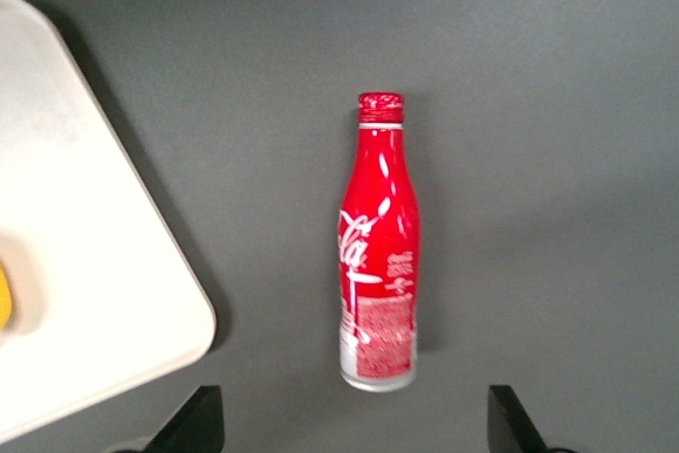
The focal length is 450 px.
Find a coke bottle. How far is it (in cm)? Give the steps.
Pixel: (379, 262)
Endpoints: (379, 93), (379, 392)
Apparent size = 392 - 93 = 299 px
Actual size ~ 18.6 cm
Distance from the camera = focal length * actual size / apparent size = 450 * 18.6 / 299 = 28.0 cm
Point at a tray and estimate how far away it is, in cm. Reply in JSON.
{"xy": [81, 252], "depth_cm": 31.8}
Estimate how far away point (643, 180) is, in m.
0.308
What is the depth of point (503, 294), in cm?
32.7
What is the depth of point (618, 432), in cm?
35.4
